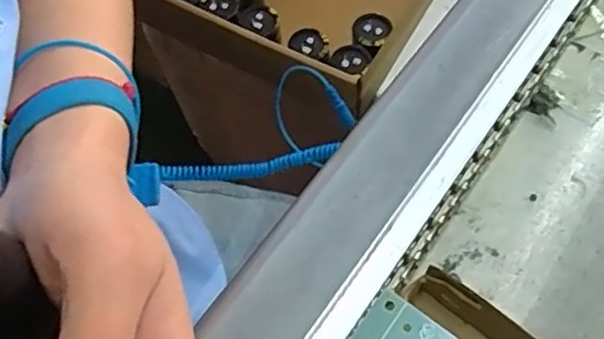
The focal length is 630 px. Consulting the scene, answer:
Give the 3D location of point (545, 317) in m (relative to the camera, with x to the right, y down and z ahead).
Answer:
(0.132, 0.079, 0.347)

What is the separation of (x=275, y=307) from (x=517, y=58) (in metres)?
0.156

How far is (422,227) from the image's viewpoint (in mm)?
267

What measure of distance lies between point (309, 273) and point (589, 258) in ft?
0.641

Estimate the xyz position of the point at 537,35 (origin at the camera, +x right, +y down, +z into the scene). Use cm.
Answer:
(11.3, -6.4, 29.4)

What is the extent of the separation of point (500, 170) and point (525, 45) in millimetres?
113

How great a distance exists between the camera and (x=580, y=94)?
40.3 centimetres

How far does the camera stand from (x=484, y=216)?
0.372 meters

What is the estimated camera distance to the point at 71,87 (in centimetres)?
24.8

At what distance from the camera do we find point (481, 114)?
0.911ft

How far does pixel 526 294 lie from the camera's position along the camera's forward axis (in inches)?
13.88

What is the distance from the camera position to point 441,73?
284 millimetres

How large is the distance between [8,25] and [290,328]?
0.158m

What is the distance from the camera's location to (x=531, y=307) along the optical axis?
348 mm

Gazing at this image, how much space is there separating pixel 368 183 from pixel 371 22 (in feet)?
0.983

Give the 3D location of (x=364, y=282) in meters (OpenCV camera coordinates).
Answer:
(0.025, 0.043, 0.250)

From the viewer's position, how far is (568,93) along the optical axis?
1.320 feet
